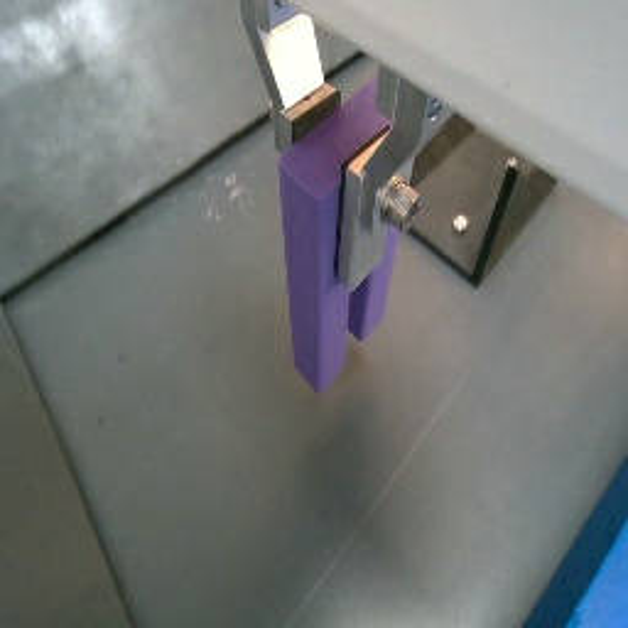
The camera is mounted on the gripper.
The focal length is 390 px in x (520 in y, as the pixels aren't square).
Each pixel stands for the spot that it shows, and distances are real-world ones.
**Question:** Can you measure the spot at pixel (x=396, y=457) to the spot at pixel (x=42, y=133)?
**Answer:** 11.7 inches

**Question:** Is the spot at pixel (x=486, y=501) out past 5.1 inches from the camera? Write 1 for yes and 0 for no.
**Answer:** 1

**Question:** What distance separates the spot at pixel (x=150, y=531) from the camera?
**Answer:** 7.8 inches

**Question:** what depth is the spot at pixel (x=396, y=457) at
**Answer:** 8.4 inches

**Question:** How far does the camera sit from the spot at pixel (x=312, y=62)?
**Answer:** 5.1 inches

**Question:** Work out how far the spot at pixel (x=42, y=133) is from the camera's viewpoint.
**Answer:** 11.0 inches

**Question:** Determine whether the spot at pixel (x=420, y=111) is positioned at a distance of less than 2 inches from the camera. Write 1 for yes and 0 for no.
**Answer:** 0

